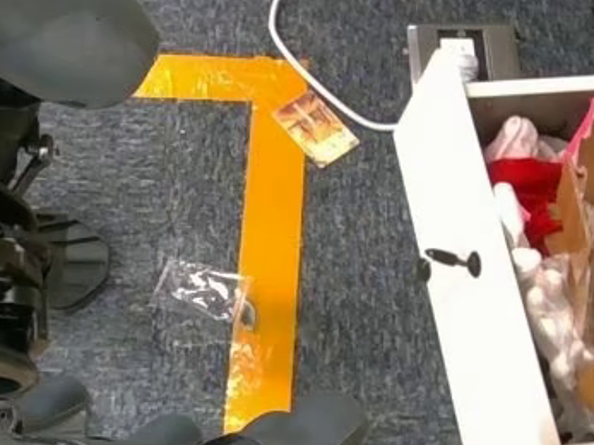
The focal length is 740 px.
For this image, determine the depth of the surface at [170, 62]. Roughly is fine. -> 91 cm
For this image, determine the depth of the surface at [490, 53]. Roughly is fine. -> 96 cm
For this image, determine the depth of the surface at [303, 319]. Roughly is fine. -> 79 cm
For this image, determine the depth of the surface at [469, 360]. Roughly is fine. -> 72 cm
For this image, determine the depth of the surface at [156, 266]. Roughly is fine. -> 79 cm
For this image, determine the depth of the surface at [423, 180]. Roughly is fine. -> 82 cm
